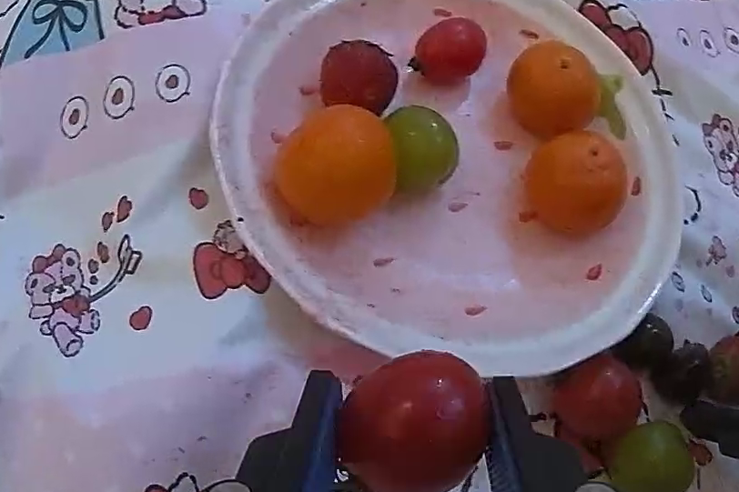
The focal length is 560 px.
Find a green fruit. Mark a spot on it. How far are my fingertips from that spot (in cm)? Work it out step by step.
Where the fingertips would meet: pixel (408, 395), depth: about 13.1 cm
Green fruit: pixel (423, 139), depth: about 20.8 cm
Forward = object depth - fingertip depth = 20.8 - 13.1 = 7.7 cm
Right of the fingertips: about 0.5 cm
Down from the fingertips: about -7.6 cm
Straight-line distance = sqrt(forward^2 + right^2 + down^2) = sqrt(7.7^2 + 0.5^2 + (-7.6)^2) = 10.8 cm
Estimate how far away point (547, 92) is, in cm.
22.9
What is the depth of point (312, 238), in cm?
20.0
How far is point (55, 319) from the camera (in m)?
0.162
